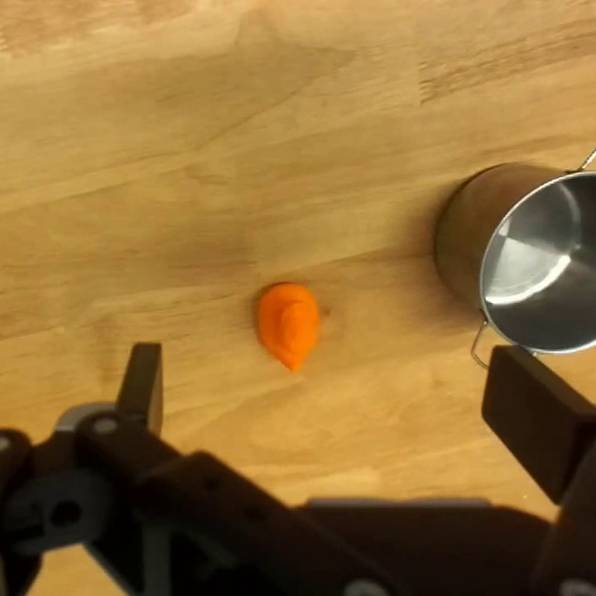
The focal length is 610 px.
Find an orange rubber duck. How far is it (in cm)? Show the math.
Location: (286, 315)
Edges: (288, 283), (288, 367)
Size in pixels = 367 - 283 = 84 px
Actual size ≈ 5.1 cm
Distance = focal length × actual size / size in pixels = 610 × 5.1 / 84 = 37.0 cm
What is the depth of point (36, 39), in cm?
32.7
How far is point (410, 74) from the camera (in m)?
0.339
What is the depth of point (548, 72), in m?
0.341
